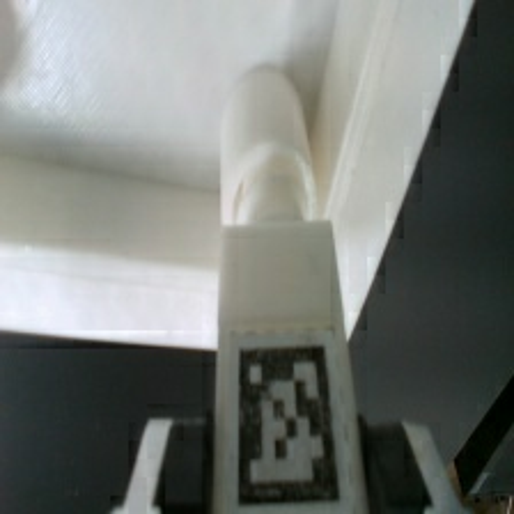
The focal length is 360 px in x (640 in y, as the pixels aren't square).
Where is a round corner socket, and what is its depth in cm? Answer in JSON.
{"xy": [269, 143], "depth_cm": 11.0}
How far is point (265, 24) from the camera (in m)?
0.124
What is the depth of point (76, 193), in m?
0.133
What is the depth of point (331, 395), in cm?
7.3
